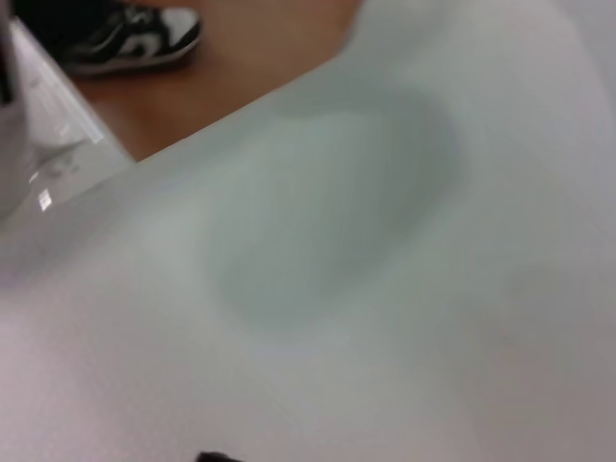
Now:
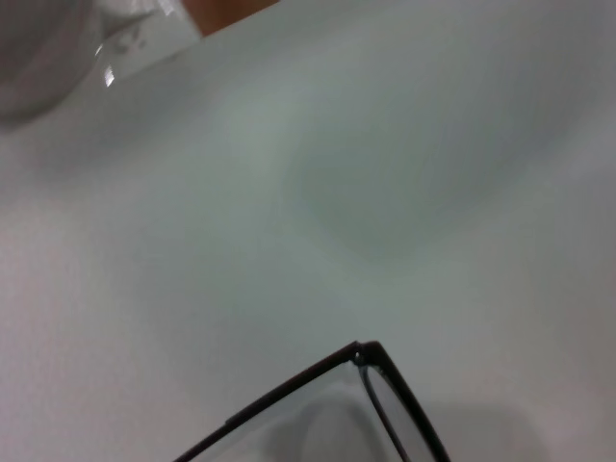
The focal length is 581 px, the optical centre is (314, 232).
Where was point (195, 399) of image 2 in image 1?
out of view
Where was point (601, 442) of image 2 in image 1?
out of view
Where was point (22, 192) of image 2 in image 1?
out of view
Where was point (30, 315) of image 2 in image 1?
out of view
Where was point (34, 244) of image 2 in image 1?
out of view
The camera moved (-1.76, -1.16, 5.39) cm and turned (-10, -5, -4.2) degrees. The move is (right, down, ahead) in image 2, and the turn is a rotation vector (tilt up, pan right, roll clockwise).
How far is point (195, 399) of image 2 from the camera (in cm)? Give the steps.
In image 1: out of view, so can't triangulate
Depth ≈ 20.2 cm
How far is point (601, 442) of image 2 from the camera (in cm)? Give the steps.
In image 1: out of view, so can't triangulate
Depth ≈ 24.4 cm
